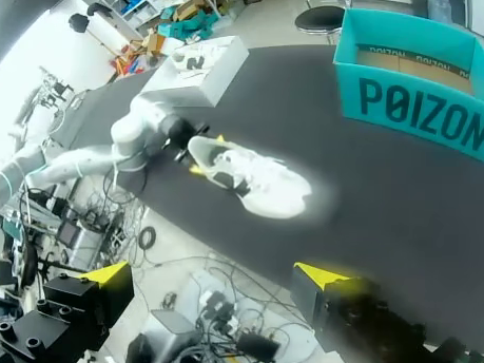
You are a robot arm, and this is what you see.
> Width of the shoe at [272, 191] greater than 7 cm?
yep
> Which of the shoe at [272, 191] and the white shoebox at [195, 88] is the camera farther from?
the white shoebox
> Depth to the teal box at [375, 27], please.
36.7 cm
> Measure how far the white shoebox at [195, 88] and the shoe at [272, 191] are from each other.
43.2 cm
